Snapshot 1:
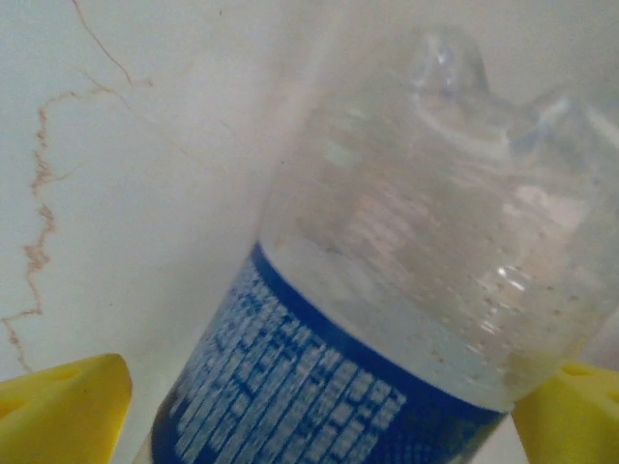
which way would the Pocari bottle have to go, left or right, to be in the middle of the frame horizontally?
left

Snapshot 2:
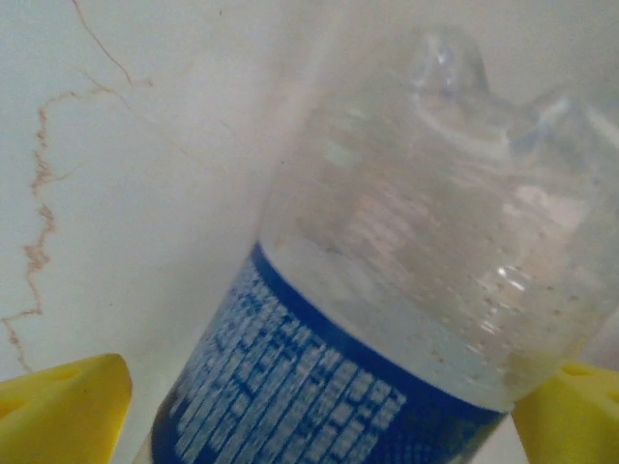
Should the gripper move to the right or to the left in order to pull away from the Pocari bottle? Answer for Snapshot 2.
left

